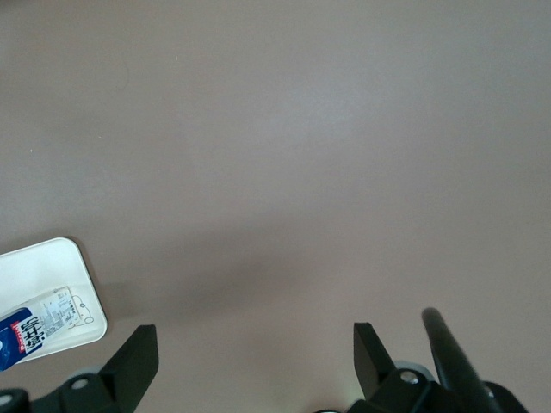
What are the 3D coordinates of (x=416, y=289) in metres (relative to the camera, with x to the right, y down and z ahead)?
(0.270, 0.159, 0.646)

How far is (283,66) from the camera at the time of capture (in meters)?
0.594

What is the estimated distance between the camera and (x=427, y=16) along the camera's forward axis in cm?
57.8

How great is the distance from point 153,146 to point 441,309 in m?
0.636

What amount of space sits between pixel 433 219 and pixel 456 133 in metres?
0.163

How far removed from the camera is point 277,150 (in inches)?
24.17

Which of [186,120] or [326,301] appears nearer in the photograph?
[186,120]

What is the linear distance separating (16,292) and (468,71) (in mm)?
953

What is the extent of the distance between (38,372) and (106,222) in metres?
0.354

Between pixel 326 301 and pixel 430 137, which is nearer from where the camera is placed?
pixel 430 137

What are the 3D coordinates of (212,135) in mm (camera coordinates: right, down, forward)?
(-120, -133, 612)

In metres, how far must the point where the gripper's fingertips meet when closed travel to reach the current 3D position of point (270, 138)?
0.485

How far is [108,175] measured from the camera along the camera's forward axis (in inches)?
24.60

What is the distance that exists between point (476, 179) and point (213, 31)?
0.551 m

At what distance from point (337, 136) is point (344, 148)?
1.03 inches

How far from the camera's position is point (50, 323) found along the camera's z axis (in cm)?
58.0

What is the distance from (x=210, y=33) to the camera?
588 millimetres

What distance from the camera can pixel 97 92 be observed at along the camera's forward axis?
0.605 m

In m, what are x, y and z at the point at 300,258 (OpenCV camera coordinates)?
(0.045, 0.097, 0.641)

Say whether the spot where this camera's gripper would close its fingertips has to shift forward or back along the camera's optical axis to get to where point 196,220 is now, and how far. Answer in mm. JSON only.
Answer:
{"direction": "forward", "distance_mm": 470}

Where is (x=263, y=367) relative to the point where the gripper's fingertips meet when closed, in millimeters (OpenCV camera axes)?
(-19, 265, 510)

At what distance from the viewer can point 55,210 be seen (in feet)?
2.083

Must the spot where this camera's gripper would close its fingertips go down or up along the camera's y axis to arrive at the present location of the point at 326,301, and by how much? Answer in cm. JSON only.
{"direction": "down", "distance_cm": 12.4}

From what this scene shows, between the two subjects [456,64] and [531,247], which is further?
[531,247]

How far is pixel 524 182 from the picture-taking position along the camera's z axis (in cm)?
61.4
